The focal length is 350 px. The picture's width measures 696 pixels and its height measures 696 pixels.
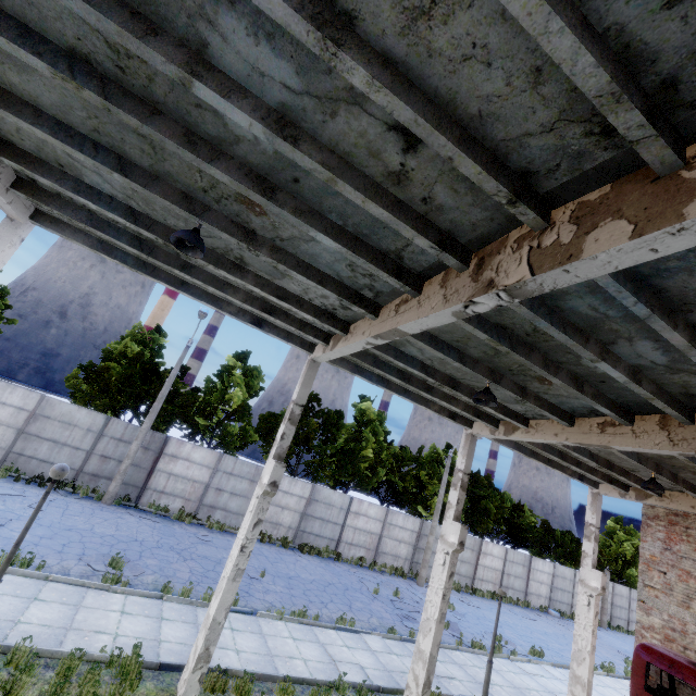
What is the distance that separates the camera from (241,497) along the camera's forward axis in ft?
66.8

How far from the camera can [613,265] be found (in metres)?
3.08

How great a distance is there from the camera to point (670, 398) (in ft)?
21.1

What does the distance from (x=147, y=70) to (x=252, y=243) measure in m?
2.43

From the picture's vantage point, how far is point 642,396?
6.31 m

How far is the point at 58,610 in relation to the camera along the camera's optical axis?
8320 millimetres

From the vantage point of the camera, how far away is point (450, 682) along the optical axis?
1161 centimetres

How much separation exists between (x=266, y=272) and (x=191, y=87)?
3549 mm

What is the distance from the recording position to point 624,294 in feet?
13.9

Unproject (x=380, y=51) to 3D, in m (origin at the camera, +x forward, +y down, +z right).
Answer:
(2.97, -2.53, 0.27)

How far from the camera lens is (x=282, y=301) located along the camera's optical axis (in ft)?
23.4

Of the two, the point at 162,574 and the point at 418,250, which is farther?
the point at 162,574

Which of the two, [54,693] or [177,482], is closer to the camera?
[54,693]

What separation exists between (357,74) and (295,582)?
1807cm

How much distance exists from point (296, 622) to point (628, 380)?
40.8 feet

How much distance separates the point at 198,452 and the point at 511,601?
26.1 metres

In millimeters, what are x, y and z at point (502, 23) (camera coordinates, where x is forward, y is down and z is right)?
(2496, -2328, 1112)

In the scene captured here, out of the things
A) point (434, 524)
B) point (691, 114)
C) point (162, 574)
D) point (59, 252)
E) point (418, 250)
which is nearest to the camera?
point (691, 114)

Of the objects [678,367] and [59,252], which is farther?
[59,252]

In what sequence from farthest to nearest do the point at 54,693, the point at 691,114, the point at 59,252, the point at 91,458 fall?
the point at 59,252 > the point at 91,458 > the point at 54,693 > the point at 691,114

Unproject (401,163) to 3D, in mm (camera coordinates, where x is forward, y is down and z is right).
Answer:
(3869, -2049, 599)

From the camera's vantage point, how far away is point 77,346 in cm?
7038

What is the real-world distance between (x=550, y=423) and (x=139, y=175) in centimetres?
1043
